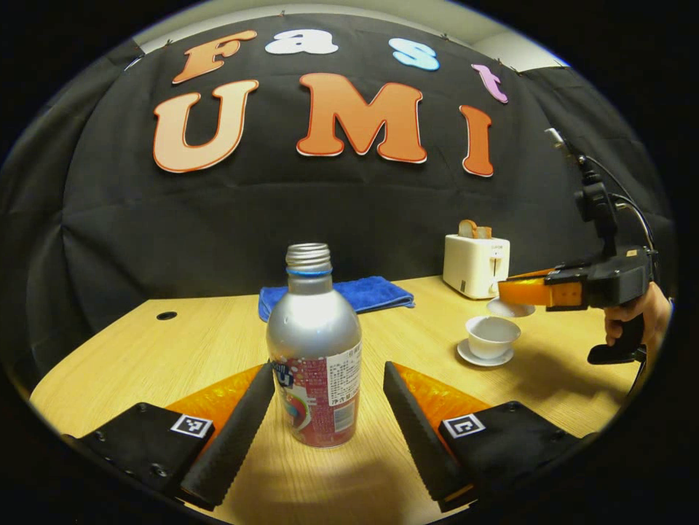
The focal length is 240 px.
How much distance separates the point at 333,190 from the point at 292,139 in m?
0.178

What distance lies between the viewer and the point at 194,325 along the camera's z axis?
379 mm

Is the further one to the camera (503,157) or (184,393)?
(503,157)

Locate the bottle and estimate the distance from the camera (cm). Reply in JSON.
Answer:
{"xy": [314, 348], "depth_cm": 11.4}

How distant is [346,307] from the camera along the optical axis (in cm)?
13.2

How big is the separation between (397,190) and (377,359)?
472 millimetres

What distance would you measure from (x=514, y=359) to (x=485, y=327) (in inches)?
3.12

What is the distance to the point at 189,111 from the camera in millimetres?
367

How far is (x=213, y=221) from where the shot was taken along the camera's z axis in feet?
1.577

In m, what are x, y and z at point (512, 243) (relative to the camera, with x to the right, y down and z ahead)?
(0.639, -0.083, 0.746)

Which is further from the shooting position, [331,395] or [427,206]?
[427,206]

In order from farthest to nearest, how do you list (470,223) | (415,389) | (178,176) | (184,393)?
(470,223), (178,176), (184,393), (415,389)

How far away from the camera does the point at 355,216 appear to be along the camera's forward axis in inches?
22.53

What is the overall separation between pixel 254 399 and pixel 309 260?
3.69 inches

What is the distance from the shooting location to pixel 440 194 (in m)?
0.603

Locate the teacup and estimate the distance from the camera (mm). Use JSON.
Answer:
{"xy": [492, 335], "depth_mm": 272}

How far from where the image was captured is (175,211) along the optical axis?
0.443 meters

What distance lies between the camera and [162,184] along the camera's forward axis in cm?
41.1

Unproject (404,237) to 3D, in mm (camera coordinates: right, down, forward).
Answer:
(152, -78, 625)
